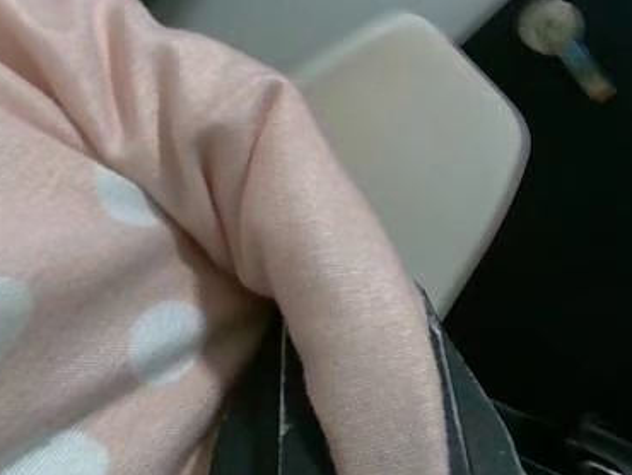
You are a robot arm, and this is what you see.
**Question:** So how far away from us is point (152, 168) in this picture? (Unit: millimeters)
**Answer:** approx. 99 mm

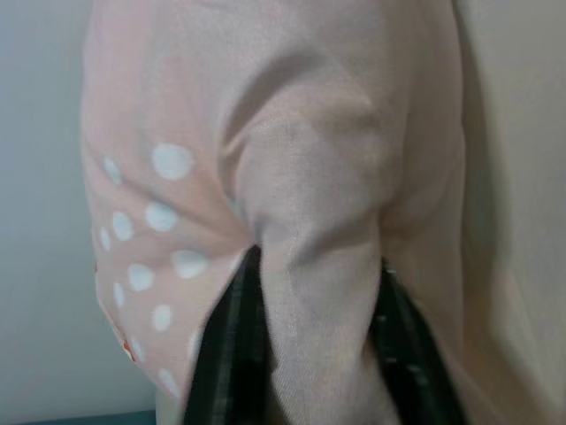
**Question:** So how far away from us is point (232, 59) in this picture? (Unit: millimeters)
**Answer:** approx. 87 mm

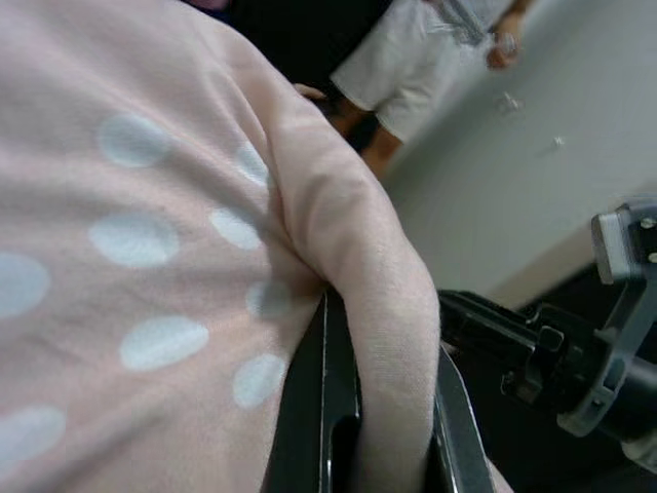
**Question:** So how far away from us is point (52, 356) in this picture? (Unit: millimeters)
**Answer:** approx. 70 mm

